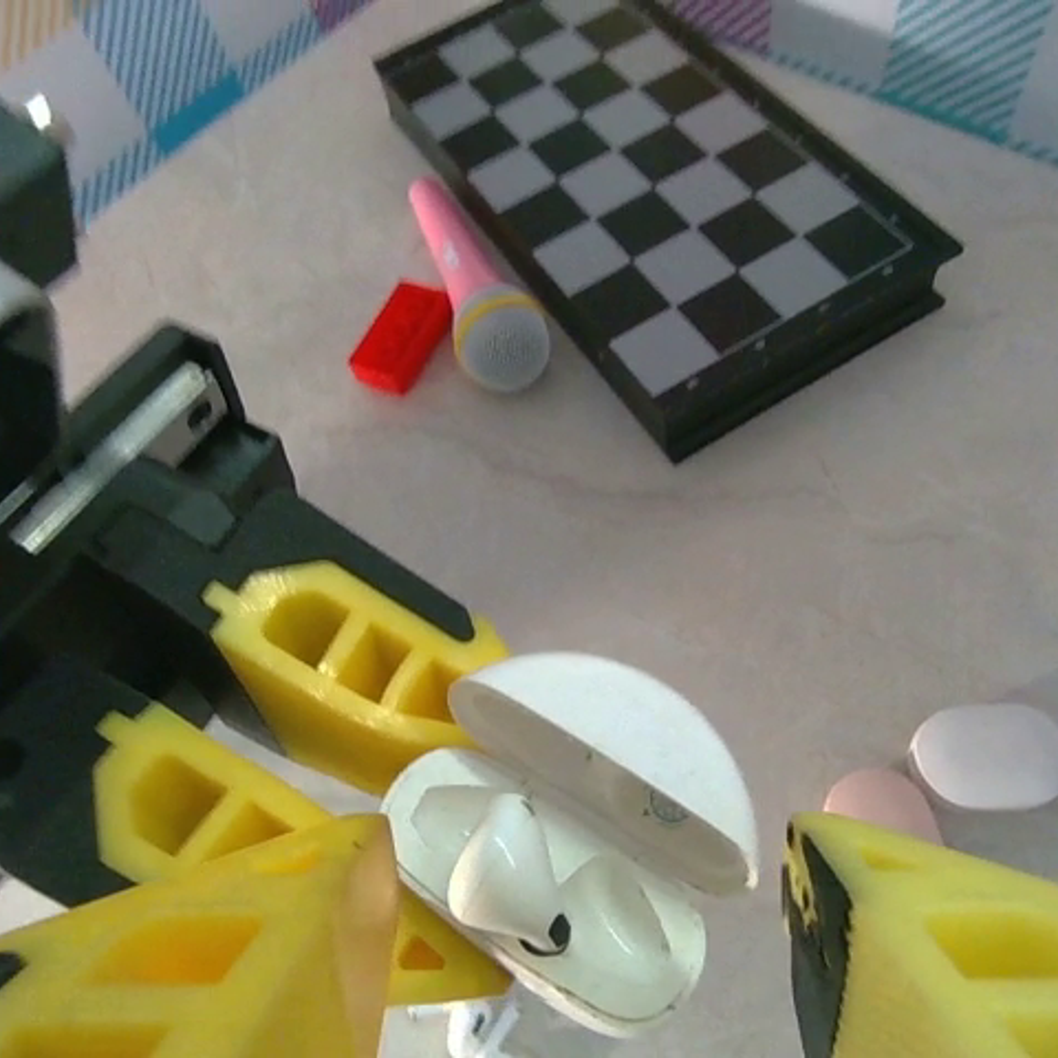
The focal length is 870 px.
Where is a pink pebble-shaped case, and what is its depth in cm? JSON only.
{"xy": [884, 801], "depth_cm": 33.6}
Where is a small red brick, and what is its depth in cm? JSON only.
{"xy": [402, 340], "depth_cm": 48.1}
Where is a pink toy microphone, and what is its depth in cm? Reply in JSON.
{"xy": [472, 285], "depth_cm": 47.0}
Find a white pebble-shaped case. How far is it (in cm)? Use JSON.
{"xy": [990, 754], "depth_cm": 33.9}
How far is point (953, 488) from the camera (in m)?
0.42
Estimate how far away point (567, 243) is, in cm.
47.4
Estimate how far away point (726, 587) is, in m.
0.41
